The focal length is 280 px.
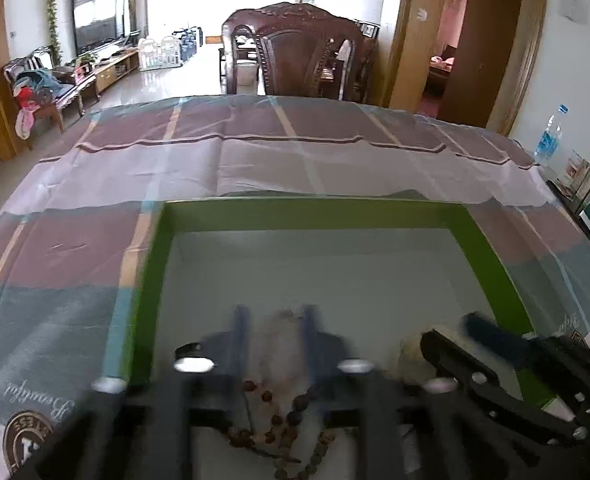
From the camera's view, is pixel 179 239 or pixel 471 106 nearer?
pixel 179 239

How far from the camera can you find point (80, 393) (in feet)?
0.476

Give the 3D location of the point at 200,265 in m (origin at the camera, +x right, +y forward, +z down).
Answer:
(-0.085, 0.241, 0.023)

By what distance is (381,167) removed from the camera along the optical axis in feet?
1.325

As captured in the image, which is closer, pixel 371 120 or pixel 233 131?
pixel 233 131

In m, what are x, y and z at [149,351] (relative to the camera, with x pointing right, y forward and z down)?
(-0.088, 0.144, 0.068)

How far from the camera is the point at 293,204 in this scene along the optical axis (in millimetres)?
215

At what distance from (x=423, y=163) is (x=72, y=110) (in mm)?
3410

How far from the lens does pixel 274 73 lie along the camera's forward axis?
0.779 metres

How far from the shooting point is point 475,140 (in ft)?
1.937

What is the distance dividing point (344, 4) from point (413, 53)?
182.8 centimetres

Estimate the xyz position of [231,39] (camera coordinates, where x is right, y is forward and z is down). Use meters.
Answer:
(-0.181, 0.684, -0.614)

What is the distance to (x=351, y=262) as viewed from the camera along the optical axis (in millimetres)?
266

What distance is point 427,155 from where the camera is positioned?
1.522 ft

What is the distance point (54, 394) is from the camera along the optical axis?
13.6 centimetres

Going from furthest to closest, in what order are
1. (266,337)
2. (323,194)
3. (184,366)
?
(323,194), (266,337), (184,366)

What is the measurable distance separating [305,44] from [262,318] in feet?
2.757

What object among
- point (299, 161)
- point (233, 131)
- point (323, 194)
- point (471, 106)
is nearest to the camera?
point (323, 194)

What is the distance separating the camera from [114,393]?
0.058 m

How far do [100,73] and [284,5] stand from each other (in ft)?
10.971

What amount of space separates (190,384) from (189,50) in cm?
510.1

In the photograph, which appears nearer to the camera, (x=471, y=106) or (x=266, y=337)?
(x=266, y=337)

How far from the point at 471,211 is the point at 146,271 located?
0.426 m
